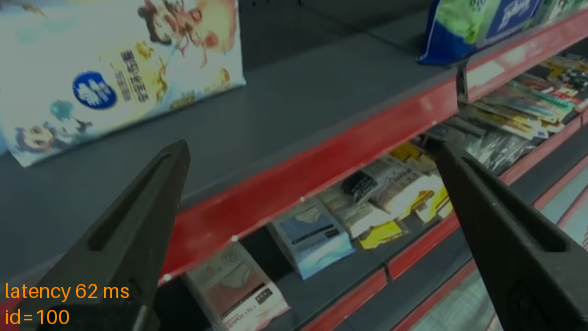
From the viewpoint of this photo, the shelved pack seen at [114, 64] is 9.9 inches away.
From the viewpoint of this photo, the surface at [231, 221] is 9.7 inches away.
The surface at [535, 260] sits 3.1 inches from the camera.
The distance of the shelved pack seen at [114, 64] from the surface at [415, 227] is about 24.9 inches.
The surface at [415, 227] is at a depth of 27.3 inches.
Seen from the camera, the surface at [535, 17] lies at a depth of 17.0 inches.
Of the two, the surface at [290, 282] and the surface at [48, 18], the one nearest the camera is the surface at [48, 18].
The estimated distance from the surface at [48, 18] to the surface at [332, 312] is 22.5 inches.
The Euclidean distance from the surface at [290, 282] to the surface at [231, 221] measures 15.9 inches.
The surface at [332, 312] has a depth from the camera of 23.1 inches.
